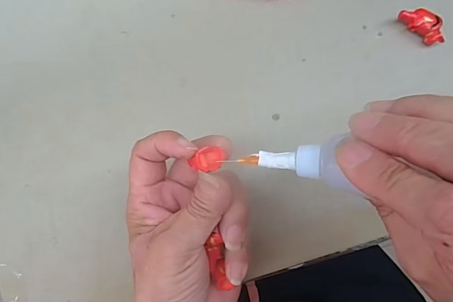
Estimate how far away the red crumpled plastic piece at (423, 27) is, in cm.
28.8
